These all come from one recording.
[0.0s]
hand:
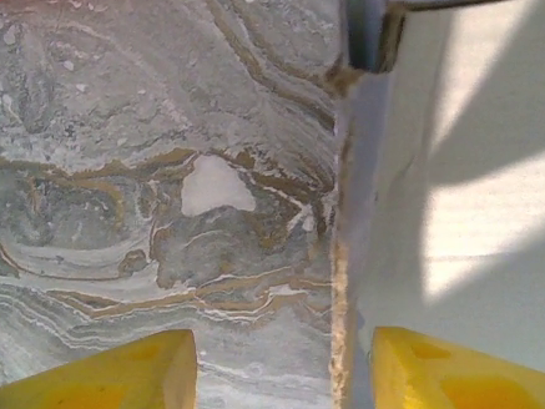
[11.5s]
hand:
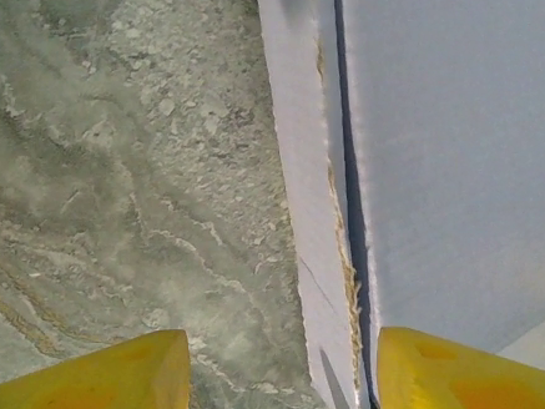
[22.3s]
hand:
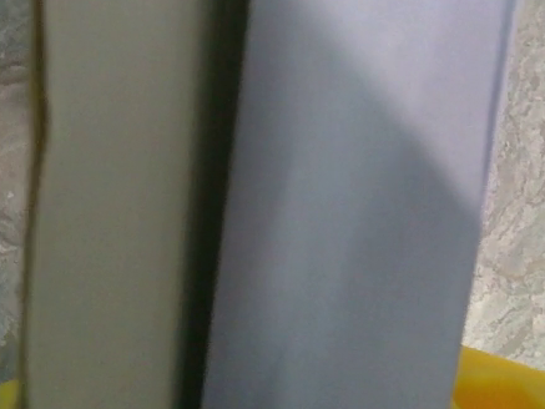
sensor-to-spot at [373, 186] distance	5.3 cm.
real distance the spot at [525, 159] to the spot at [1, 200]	20.3 cm.
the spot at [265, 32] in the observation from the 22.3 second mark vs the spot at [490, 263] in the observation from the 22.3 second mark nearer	The spot at [265, 32] in the observation from the 22.3 second mark.
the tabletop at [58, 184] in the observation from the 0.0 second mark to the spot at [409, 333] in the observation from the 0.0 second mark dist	10.8 cm.
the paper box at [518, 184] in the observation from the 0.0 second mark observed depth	13.6 cm.
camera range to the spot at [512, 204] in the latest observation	18.6 cm.
